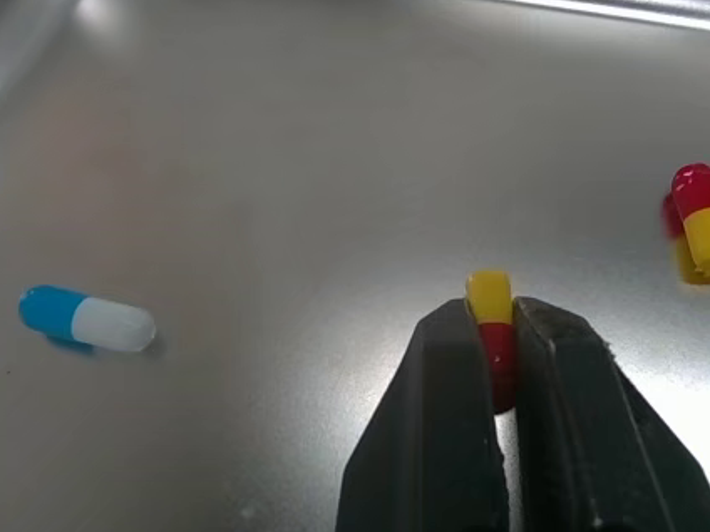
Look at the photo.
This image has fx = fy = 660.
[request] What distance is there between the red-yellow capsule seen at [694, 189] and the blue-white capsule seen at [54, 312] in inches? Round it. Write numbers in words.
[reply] Four inches.
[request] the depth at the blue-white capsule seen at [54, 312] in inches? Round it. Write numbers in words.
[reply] Four inches.
